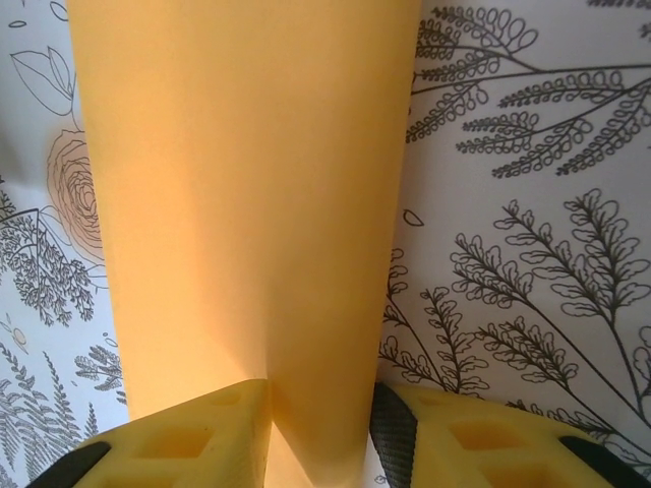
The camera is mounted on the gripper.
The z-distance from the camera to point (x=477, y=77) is 2.5 in.
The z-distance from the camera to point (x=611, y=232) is 2.4 in.
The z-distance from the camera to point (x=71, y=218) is 4.8 in.
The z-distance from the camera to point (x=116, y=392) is 5.6 in.
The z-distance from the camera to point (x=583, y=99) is 2.3 in.
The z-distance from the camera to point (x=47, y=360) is 6.2 in.
